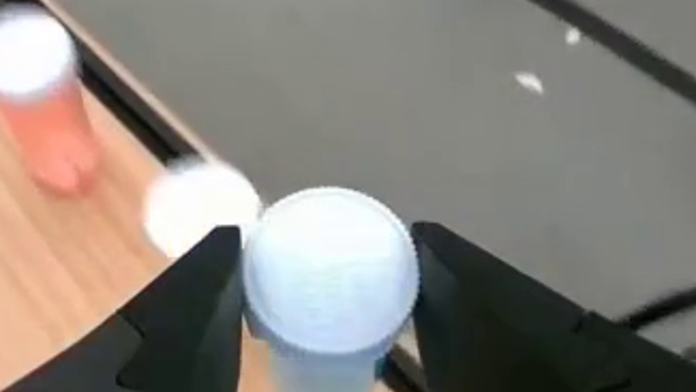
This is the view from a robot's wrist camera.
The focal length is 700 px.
- estimated depth of the orange bottle at pixel (41, 97): 0.176 m
- greater camera distance (the surface at (452, 95), the surface at (530, 371)): the surface at (452, 95)
- the surface at (59, 43) or the surface at (568, 288) farther away: the surface at (568, 288)
- the surface at (13, 73) distance to camera: 0.171 m
- the surface at (174, 140) camera distance: 0.267 m
- measured depth of the surface at (309, 54): 1.417 m
